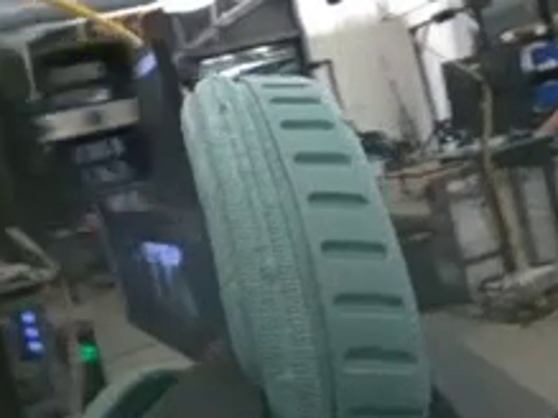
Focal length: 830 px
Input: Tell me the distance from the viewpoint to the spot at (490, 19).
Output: Approximately 5.41 m.
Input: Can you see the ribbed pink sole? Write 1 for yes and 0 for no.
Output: 0
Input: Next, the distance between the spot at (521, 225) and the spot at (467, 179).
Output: Around 0.41 m.
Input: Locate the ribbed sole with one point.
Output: (322, 332)
